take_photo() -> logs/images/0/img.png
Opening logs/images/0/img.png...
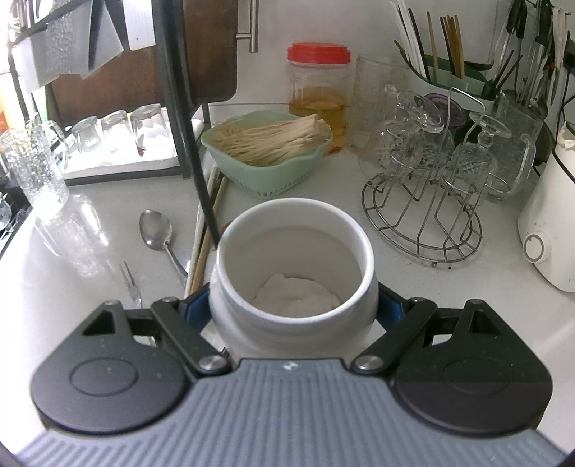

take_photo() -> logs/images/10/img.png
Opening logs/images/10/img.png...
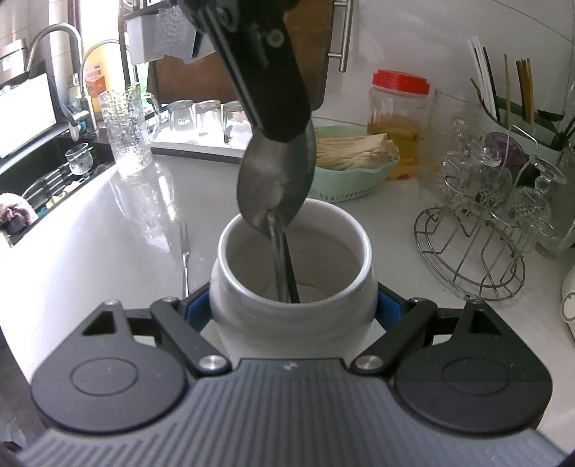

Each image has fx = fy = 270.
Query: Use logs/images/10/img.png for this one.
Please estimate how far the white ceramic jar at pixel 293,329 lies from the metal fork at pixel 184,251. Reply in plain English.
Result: The Euclidean distance from the white ceramic jar at pixel 293,329 to the metal fork at pixel 184,251 measures 22.9 cm.
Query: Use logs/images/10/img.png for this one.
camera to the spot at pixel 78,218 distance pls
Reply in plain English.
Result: From the lens, the spot at pixel 78,218 is about 32.1 cm away.
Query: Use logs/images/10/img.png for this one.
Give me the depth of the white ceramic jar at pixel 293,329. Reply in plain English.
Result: The estimated depth of the white ceramic jar at pixel 293,329 from the camera is 8.4 cm.
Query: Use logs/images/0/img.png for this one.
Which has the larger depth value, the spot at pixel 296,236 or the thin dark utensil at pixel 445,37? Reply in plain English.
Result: Depth comparison of the spot at pixel 296,236 and the thin dark utensil at pixel 445,37: the farther is the thin dark utensil at pixel 445,37.
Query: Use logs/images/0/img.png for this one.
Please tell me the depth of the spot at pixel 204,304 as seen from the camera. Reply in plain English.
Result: The distance between the lens and the spot at pixel 204,304 is 10.3 cm.
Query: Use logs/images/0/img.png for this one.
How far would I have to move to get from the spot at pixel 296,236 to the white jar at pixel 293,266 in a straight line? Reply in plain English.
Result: The straight-line distance between the spot at pixel 296,236 and the white jar at pixel 293,266 is 2.0 cm.
